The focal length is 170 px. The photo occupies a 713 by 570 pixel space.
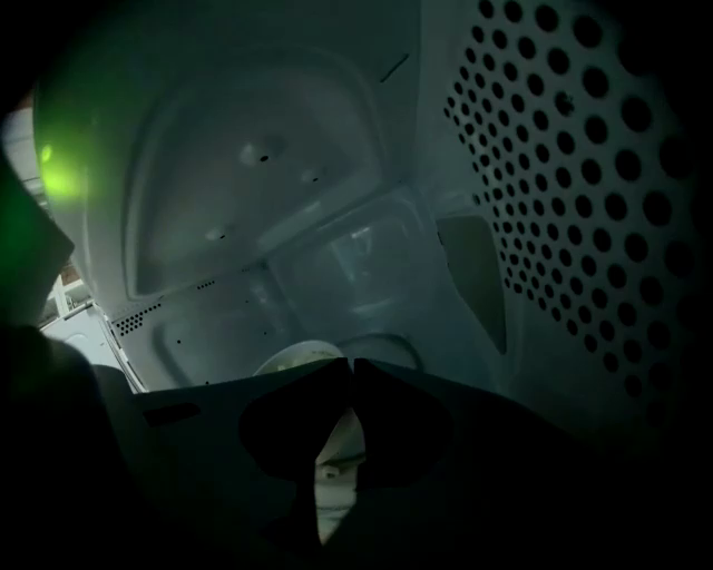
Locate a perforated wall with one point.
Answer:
(580, 202)

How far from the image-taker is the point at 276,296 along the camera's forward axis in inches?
13.33

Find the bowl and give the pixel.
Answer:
[293,357]

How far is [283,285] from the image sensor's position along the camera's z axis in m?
0.34

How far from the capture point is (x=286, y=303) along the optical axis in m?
0.34
